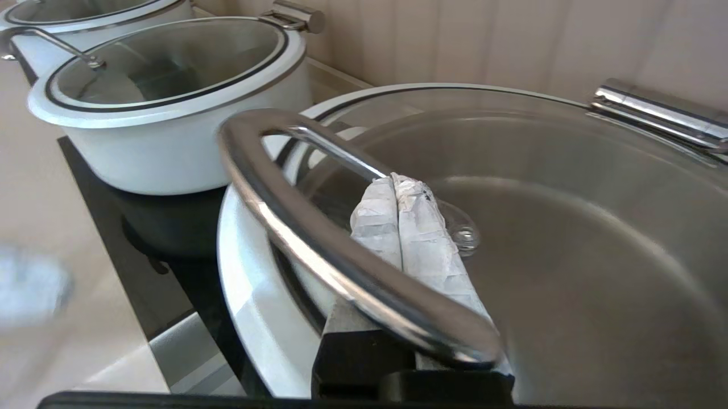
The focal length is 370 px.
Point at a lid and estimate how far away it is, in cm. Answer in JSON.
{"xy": [165, 69], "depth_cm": 54.8}
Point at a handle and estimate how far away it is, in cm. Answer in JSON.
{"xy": [92, 60], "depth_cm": 42.8}
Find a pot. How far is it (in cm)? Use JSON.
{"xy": [92, 21], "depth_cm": 68.2}
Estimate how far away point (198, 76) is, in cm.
56.2
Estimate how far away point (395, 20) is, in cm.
49.0
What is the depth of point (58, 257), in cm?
38.3
